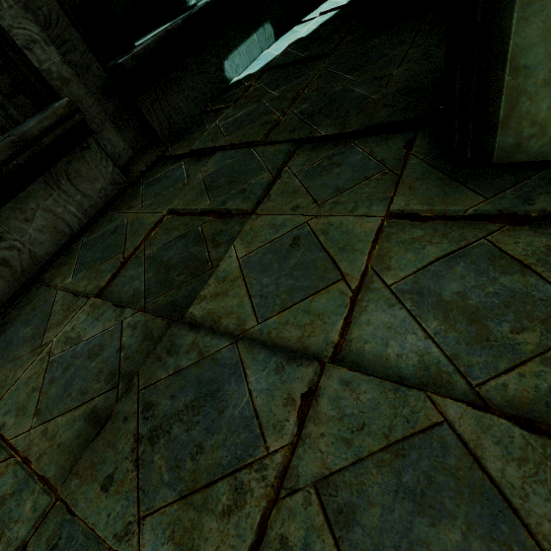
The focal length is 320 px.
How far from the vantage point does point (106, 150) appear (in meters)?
2.82

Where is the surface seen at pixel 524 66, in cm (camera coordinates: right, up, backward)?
(90, 76, -114)

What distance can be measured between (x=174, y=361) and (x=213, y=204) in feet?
3.79

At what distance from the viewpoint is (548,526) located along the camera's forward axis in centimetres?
68

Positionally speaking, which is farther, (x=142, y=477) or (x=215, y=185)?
(x=215, y=185)

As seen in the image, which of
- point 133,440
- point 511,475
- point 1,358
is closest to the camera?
point 511,475

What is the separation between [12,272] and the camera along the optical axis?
2.27 meters

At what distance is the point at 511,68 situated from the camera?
1.16 meters

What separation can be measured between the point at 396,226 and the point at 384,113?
97 cm

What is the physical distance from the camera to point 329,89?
2649 millimetres

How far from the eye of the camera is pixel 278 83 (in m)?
3.26

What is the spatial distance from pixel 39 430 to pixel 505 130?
2416 mm

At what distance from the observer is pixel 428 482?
31.7 inches

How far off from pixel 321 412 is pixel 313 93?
2.62 metres

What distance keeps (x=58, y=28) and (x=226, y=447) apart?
124 inches

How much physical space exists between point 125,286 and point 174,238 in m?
0.44

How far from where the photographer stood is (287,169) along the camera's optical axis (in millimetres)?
2149

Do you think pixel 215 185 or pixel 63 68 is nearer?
pixel 215 185

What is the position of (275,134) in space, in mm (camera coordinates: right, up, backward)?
(7, 1080, -2460)

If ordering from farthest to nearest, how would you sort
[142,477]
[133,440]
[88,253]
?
[88,253] > [133,440] > [142,477]

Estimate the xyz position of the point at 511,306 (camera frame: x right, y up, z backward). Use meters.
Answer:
(0.80, -0.11, -1.04)

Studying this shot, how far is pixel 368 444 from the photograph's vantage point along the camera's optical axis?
0.91m
